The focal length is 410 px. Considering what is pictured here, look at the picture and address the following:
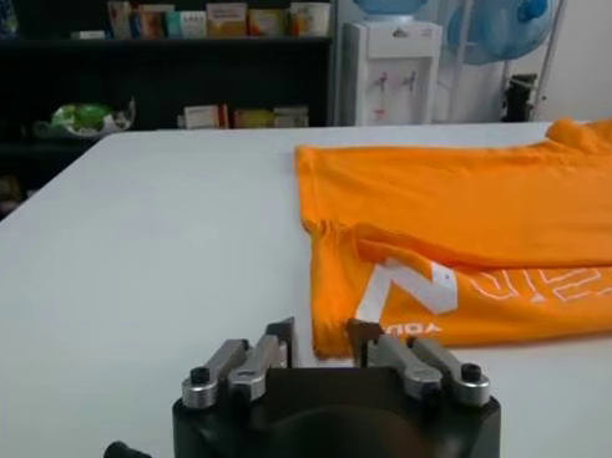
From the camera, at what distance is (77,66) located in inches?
65.27

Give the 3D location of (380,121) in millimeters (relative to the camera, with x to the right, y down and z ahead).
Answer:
(278, -402, 1547)

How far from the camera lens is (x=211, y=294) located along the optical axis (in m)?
0.272

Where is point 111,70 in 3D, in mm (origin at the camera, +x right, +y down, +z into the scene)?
(-797, -650, 1671)

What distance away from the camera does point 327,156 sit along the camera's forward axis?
479mm

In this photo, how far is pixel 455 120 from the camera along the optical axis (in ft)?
6.252

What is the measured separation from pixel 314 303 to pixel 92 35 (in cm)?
172.7

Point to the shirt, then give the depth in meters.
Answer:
(499,212), 0.371 meters

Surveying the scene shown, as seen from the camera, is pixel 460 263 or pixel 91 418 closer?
pixel 91 418

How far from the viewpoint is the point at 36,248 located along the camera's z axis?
32.2cm

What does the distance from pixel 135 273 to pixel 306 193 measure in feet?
0.567

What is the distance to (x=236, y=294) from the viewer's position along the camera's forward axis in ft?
0.892

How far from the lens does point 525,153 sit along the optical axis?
0.471 metres

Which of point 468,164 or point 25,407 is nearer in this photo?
point 25,407

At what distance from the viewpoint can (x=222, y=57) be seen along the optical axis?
1681mm

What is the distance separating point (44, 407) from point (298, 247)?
191mm

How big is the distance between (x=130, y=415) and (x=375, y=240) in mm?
187

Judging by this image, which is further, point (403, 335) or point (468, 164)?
point (468, 164)
